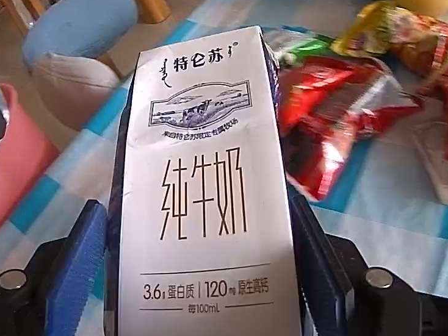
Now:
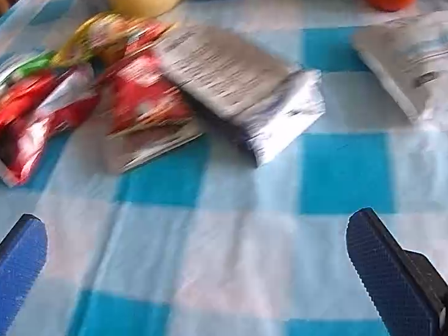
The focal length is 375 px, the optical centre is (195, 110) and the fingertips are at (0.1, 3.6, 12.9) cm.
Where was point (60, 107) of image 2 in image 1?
[367, 111]
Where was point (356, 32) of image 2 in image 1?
out of view
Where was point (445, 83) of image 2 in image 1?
out of view
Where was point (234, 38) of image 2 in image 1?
out of view
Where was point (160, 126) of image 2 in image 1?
out of view
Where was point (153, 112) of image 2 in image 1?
out of view
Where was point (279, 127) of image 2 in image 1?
out of view
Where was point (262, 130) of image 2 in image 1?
out of view
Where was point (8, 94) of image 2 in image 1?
[299, 82]
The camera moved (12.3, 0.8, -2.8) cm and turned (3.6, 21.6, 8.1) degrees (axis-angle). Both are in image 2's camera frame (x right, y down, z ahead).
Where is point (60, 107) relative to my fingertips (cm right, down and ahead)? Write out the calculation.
In image 1: (367, 111)
Lens distortion: too large to triangulate
Estimated depth ≈ 26.5 cm
Right of the camera ≈ -10.1 cm
Down from the camera ≈ -0.2 cm
From the fingertips = (right, down, depth) - fingertips = (-10.1, -0.2, 26.5) - (0.1, 3.6, 12.9) = (-10.2, -3.8, 13.6) cm
Between the fingers? no
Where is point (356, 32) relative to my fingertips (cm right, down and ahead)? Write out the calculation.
In image 1: out of view, so can't triangulate
Estimated depth ≈ 25.9 cm
Right of the camera ≈ 12.1 cm
Down from the camera ≈ -5.9 cm
From the fingertips = (right, down, depth) - fingertips = (12.1, -5.9, 25.9) - (0.1, 3.6, 12.9) = (12.0, -9.5, 13.0) cm
Between the fingers? no
